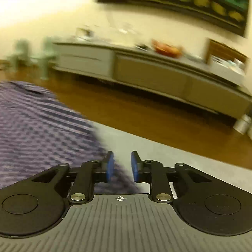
### Say which is nearer to the lens: the point at (66, 24) or the point at (165, 8).
That's the point at (165, 8).

### I'd like the distance from the camera to the point at (135, 74).
103.4 centimeters, roughly.

### what depth is the point at (82, 60) at
110.0 centimeters, roughly.

### What's the depth to the point at (67, 15)?
I'd estimate 112.0 centimeters.

